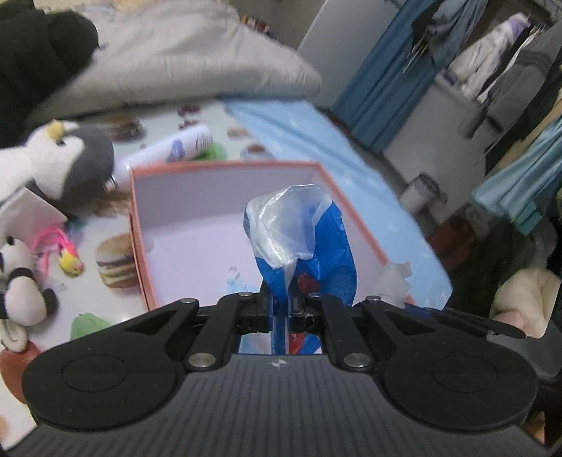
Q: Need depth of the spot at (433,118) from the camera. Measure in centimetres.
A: about 178.1 centimetres
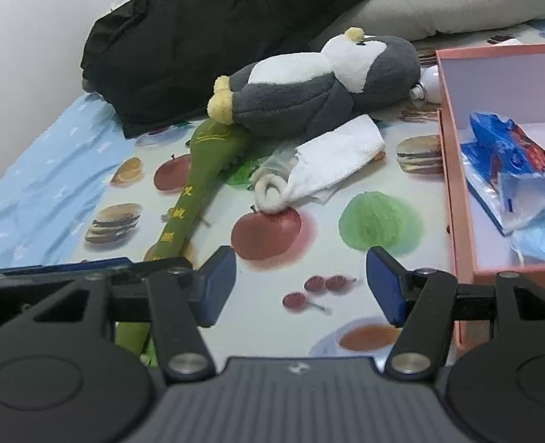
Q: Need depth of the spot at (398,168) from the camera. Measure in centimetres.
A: about 44.8 centimetres
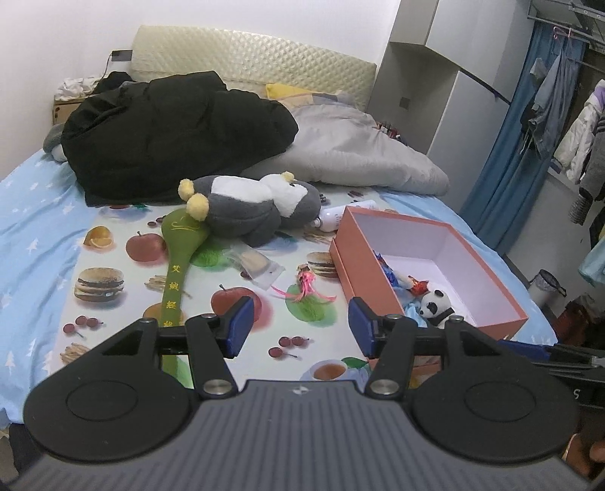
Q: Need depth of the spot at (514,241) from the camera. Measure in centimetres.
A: about 199.7 centimetres
